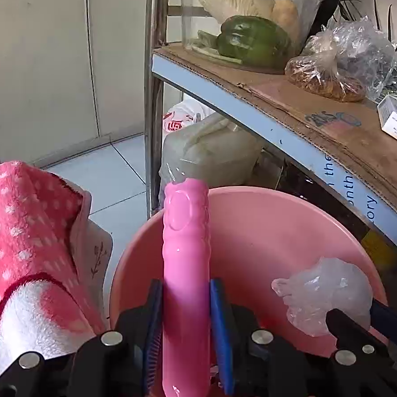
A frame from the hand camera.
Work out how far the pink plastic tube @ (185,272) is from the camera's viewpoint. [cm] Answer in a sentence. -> The distance from the camera to the pink plastic tube @ (185,272) is 11.8 cm.
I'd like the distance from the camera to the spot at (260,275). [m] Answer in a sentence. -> The distance from the camera to the spot at (260,275) is 0.325 m.
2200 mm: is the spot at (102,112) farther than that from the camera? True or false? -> false
